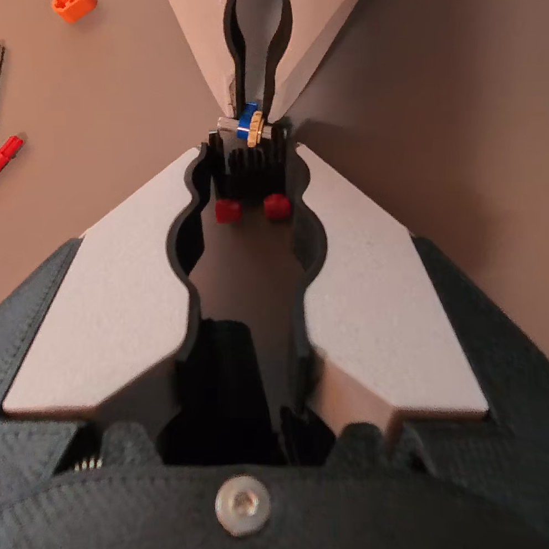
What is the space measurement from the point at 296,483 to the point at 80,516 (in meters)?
0.024

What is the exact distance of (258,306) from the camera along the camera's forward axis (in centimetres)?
15.1

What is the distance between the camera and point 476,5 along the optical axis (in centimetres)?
14.4

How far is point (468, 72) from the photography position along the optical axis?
144 millimetres

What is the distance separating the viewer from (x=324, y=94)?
0.148 metres

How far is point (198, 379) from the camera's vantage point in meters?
0.151

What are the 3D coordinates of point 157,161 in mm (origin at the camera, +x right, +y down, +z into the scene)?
(-43, -41, 154)

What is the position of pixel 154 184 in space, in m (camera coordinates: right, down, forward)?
(-0.030, -0.023, 0.107)

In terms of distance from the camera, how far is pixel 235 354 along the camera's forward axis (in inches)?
5.94

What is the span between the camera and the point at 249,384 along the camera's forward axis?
0.151 m

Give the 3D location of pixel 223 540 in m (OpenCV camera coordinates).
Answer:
(-0.006, 0.027, 0.052)

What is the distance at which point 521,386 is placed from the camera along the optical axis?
72 millimetres

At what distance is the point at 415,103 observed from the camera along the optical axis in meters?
0.146
